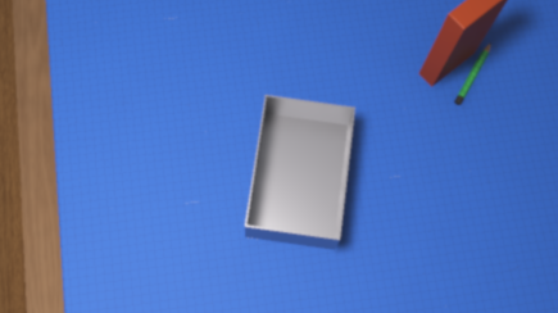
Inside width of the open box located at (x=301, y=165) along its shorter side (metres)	0.097 m
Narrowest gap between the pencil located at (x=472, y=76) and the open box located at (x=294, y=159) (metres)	0.128 m
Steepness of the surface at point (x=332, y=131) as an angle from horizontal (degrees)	0 deg
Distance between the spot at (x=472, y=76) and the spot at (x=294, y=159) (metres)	0.238 m
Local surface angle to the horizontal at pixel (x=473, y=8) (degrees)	0 deg
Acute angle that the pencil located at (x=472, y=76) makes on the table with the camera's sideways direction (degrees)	60 deg
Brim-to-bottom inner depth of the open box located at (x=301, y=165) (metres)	0.047 m
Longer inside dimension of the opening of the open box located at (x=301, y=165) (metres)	0.149 m
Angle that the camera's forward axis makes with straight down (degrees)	20 deg
